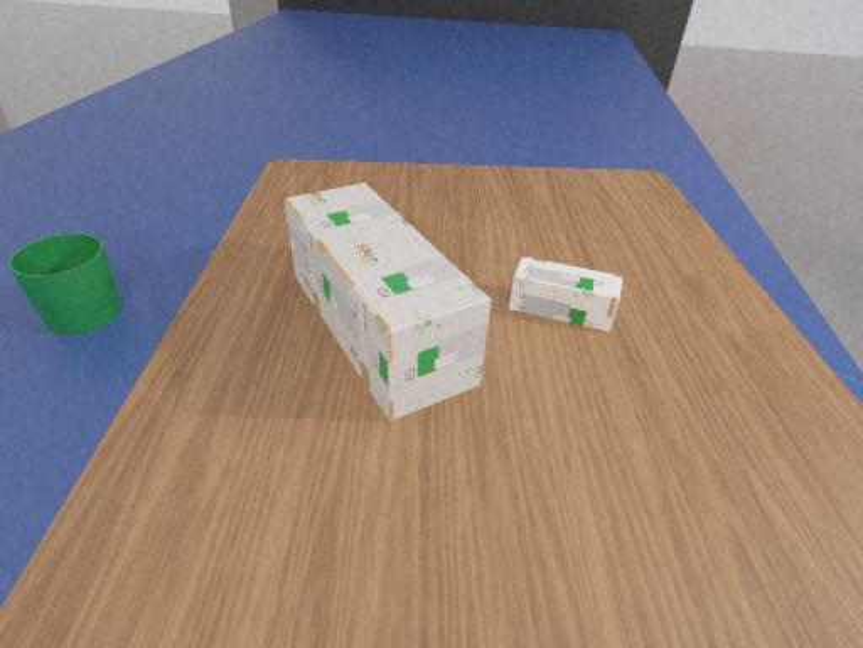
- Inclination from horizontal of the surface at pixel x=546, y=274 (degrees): 2°
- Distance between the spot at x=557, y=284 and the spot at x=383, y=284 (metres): 0.099m
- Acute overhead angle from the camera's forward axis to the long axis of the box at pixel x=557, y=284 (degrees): 73°
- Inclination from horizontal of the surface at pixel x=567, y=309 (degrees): 90°
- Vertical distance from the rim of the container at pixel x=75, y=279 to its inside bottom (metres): 0.029m
